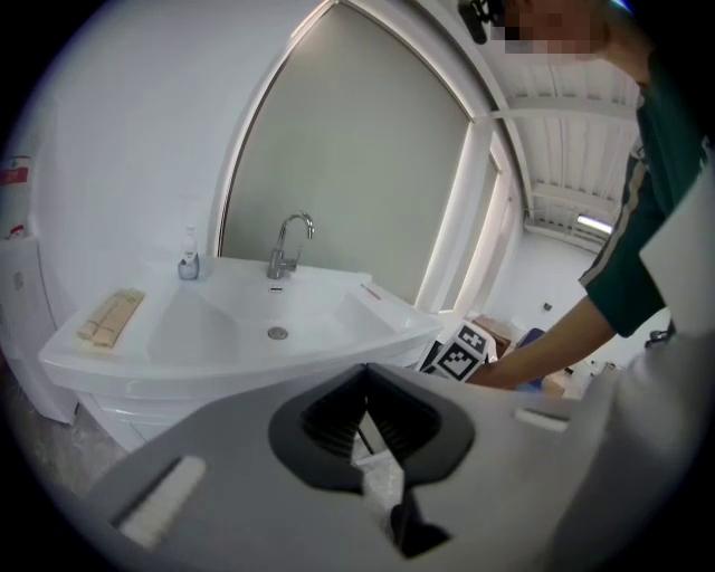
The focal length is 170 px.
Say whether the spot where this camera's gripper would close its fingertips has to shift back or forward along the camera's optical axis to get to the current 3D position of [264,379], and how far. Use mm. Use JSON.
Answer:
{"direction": "forward", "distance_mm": 103}

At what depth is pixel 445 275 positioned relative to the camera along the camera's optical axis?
139.5 centimetres

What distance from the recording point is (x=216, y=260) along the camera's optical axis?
1.566ft

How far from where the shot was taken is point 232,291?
0.46 m

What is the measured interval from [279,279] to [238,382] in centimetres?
45.2

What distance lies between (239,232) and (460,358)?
855 millimetres

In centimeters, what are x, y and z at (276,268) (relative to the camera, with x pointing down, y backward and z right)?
(-5.9, -57.1, -30.2)

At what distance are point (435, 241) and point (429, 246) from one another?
0.08 m

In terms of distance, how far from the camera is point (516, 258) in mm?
2772

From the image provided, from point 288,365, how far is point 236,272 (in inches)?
17.76

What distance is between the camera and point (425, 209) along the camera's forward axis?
1.18m

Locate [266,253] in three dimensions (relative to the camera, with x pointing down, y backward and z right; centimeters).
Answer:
(-14.7, -71.3, -43.1)

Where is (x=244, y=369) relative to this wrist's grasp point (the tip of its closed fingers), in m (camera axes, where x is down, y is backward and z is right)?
(0.066, -0.085, -0.171)

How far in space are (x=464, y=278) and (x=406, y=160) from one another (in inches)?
69.81

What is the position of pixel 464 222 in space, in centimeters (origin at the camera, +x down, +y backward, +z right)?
(-53.8, -127.7, 90.2)

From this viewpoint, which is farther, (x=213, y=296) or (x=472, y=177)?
(x=472, y=177)

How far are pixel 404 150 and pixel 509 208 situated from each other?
8.661 ft

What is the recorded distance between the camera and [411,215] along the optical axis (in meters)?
1.13

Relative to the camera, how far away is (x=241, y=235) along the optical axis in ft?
2.06

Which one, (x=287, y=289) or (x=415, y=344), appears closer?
(x=415, y=344)

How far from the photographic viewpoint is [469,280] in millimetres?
2085

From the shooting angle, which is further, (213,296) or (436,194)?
(436,194)

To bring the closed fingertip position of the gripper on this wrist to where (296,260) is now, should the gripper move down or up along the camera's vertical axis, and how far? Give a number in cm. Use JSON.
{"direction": "up", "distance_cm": 14.3}

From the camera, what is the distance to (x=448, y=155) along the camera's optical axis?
1.10 meters

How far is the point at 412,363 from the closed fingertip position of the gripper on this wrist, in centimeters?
53.5

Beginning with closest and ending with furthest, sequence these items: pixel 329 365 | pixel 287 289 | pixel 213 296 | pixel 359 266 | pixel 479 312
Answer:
pixel 329 365 → pixel 213 296 → pixel 287 289 → pixel 359 266 → pixel 479 312

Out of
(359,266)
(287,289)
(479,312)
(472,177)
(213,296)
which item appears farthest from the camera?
(479,312)
